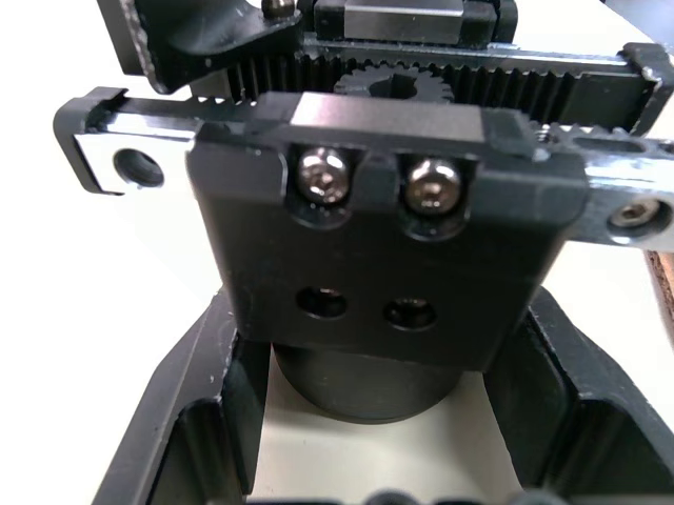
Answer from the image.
[request] Give me the range from the camera to the spot at pixel (x=399, y=435). (Unit: cm) Reply in plain English.
[reply] Approximately 8.2 centimeters.
[request] Depth-wise, which is further back, the spot at pixel (x=634, y=271) or the spot at pixel (x=459, y=472)? Reply in plain English.
[reply] The spot at pixel (x=634, y=271), it's more distant.
[request] how far away is the spot at pixel (x=53, y=326) from the camera in this shot
(Unit: cm) Reply in plain English.
[reply] 9.8 centimeters from the camera.
[request] What depth would a depth sensor at the camera report for the spot at pixel (x=621, y=398) in cm? Reply in plain English.
[reply] Maybe 5.5 centimeters.
[request] How far does the spot at pixel (x=68, y=485) lie from the point of view of this shot in cm? Reply in plain English.
[reply] 7.5 centimeters.
[request] distance the spot at pixel (x=399, y=435) and the spot at pixel (x=634, y=271)
(Unit: cm) Reply in plain English.
[reply] About 8.3 centimeters.
[request] So how far away from us is the spot at pixel (x=220, y=463) in this picture in cm? Reply in plain English.
[reply] Approximately 6.1 centimeters.
